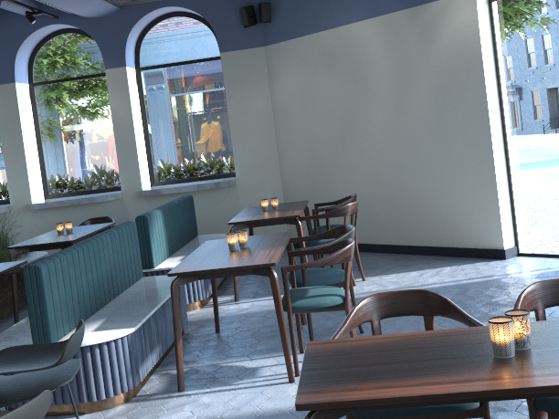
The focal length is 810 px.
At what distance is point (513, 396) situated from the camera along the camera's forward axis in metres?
2.52

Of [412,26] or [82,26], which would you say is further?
[82,26]

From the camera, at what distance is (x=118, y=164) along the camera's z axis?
10.9 meters

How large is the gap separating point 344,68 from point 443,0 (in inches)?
62.4

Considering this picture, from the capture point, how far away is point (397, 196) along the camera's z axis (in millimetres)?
9224

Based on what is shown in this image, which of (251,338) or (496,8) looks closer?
(251,338)

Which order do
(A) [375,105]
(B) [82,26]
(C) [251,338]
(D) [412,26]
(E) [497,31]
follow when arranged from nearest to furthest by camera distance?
1. (C) [251,338]
2. (E) [497,31]
3. (D) [412,26]
4. (A) [375,105]
5. (B) [82,26]

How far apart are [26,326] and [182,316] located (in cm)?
139

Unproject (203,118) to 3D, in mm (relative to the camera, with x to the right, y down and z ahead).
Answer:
(-1066, -1277, 11229)

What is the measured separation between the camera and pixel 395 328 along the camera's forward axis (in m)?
6.12

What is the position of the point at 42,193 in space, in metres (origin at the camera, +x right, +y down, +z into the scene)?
(-3.41, -0.23, 11.47)

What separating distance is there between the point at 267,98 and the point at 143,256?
3.91 m

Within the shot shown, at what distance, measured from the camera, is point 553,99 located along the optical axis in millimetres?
7822

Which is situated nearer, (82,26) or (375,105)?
(375,105)

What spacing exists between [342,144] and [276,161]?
1.25 metres

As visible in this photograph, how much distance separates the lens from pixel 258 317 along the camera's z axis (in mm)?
6988

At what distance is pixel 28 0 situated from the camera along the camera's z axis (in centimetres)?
1041

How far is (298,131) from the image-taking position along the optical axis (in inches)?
406

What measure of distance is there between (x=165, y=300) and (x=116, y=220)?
528cm

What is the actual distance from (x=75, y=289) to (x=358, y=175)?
498cm

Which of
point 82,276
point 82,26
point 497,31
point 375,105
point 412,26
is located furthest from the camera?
point 82,26

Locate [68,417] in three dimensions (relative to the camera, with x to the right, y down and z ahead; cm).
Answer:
(-128, 126, 490)

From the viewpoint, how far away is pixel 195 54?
36.6 feet
